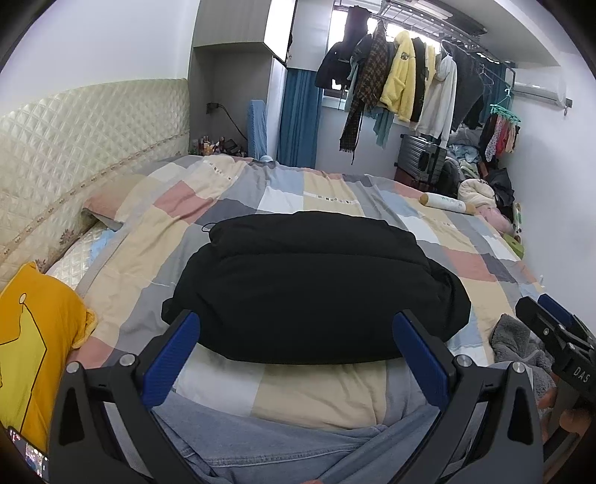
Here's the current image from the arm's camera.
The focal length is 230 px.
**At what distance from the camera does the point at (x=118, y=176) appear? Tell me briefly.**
It's 0.691 meters away.

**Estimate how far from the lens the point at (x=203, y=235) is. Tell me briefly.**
Looks like 0.596 meters.

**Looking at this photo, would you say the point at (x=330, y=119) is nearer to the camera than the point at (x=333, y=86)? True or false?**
false

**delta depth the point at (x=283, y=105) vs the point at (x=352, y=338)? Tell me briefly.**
About 1.715 meters.

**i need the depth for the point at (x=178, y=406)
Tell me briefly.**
Around 0.234 meters.

